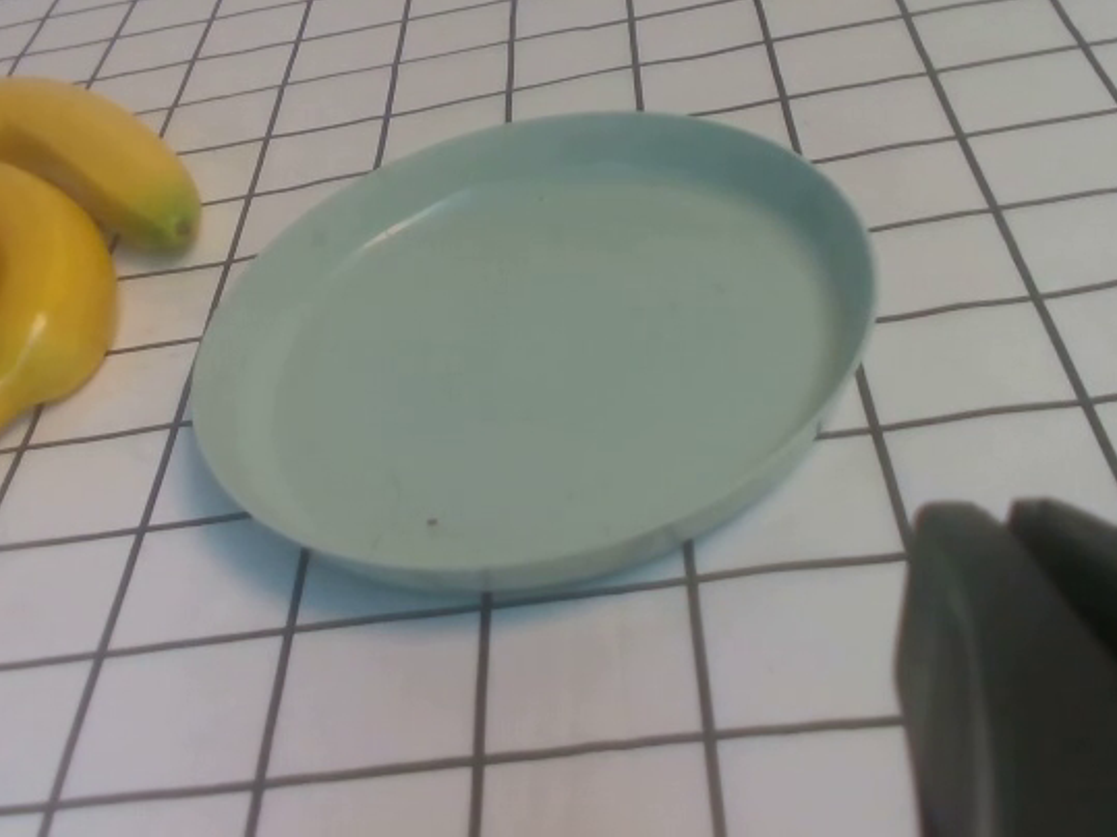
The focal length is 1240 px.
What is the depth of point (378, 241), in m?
0.394
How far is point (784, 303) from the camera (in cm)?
33.5
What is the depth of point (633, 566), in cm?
28.2
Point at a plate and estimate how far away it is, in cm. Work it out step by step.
Location: (546, 344)
Edges: (196, 421), (873, 286)
Size in the image = √((873 − 196)² + (421 − 286)²) = 690 px
Physical size ≈ 17.9 cm
Distance = focal length × physical size / size in the image = 1240 × 17.9 / 690 = 32.2 cm
